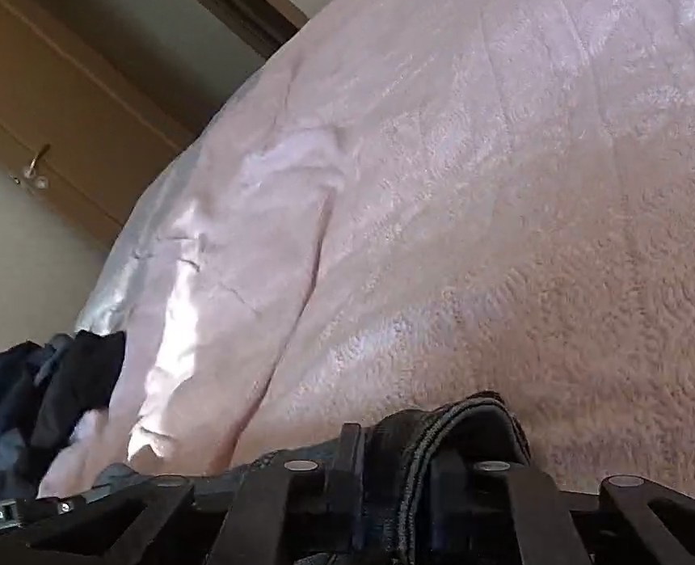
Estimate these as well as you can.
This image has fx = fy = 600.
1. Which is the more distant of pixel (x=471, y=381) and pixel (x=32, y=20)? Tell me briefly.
Pixel (x=32, y=20) is deeper.
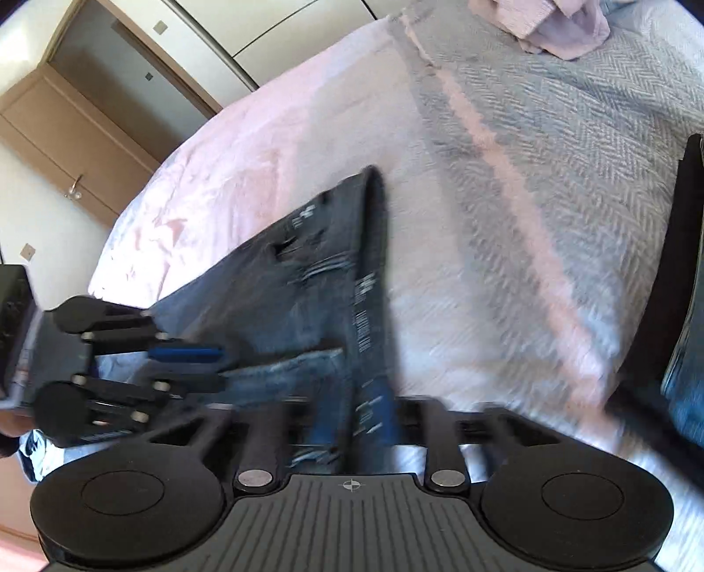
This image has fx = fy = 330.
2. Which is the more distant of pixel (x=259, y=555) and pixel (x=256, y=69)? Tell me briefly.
Pixel (x=256, y=69) is deeper.
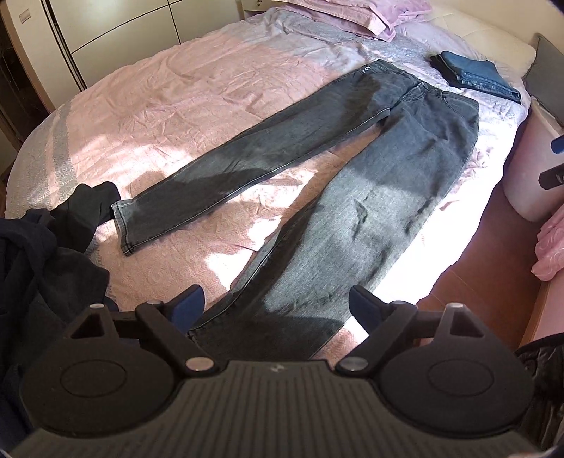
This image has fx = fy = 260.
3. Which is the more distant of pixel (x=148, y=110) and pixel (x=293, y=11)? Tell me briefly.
Pixel (x=293, y=11) is deeper.
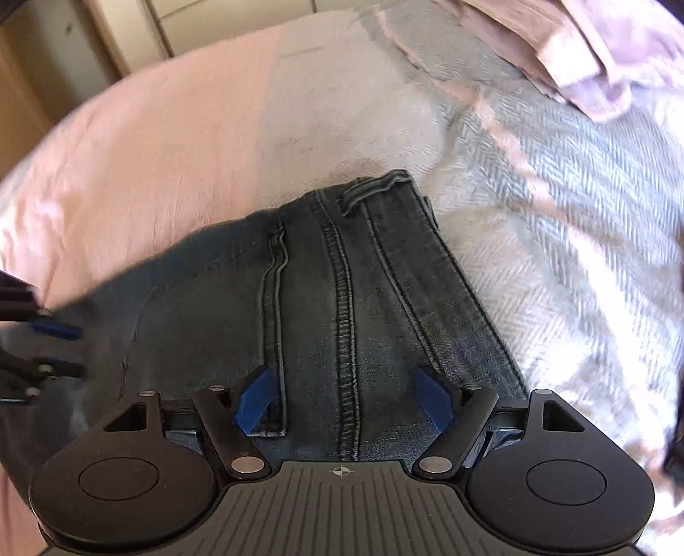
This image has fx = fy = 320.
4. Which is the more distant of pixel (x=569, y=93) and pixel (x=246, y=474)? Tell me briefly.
Pixel (x=569, y=93) is deeper.
